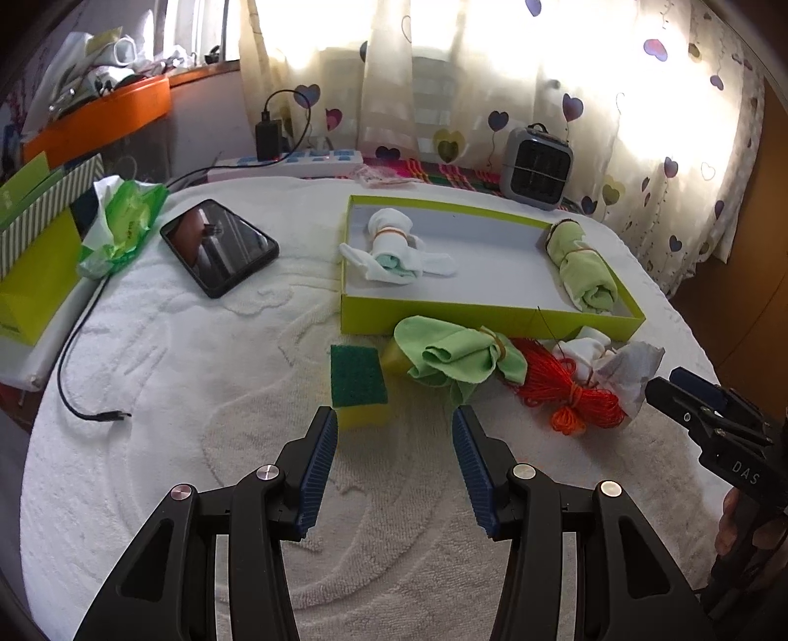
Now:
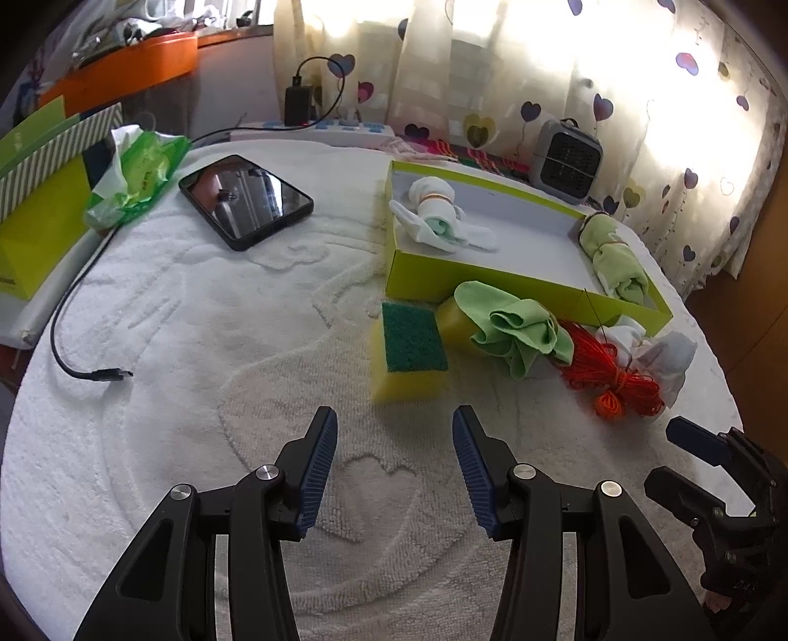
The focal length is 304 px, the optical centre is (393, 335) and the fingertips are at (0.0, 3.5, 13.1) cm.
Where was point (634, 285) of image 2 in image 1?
[602, 292]
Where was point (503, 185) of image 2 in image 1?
[463, 205]
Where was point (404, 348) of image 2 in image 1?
[347, 386]
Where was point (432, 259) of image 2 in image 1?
[375, 299]
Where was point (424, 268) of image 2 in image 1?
[369, 308]
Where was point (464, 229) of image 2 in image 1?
[419, 259]
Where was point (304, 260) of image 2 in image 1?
[271, 304]
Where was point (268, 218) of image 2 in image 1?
[239, 264]
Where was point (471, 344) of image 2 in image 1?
[411, 377]
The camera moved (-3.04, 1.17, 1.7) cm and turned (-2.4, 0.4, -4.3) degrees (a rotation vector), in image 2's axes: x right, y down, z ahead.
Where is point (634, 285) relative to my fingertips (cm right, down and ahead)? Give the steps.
In image 1: (602, 292)
Lens distortion: too large to triangulate
Estimated depth ≈ 21.7 cm
Right of the camera ≈ 22.8 cm
Down from the camera ≈ -4.7 cm
From the fingertips = (right, down, depth) - fingertips = (22.8, -4.7, 21.7) - (0.0, 3.5, 13.1) = (22.8, -8.2, 8.6) cm
Would closing now pinch that exact spot? no
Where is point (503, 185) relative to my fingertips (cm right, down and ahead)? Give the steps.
In image 1: (463, 205)
Lens distortion: too large to triangulate
Estimated depth ≈ 26.4 cm
Right of the camera ≈ 11.0 cm
Down from the camera ≈ -15.0 cm
From the fingertips = (right, down, depth) - fingertips = (11.0, -15.0, 26.4) - (0.0, 3.5, 13.1) = (11.0, -18.5, 13.3) cm
Would closing now pinch that exact spot? no
